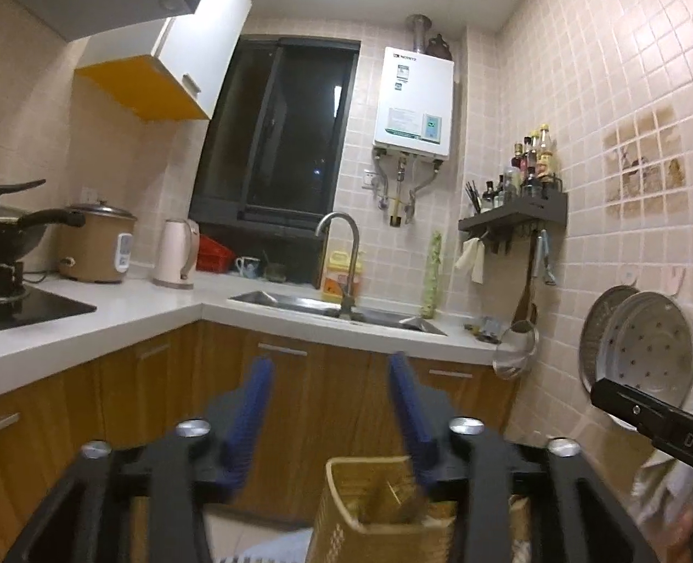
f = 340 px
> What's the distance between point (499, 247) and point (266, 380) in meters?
1.35
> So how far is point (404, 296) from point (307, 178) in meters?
0.72
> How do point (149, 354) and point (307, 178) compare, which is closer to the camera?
point (149, 354)
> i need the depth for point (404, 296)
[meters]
1.55
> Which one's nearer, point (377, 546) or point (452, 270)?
point (377, 546)
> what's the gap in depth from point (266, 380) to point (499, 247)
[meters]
1.17
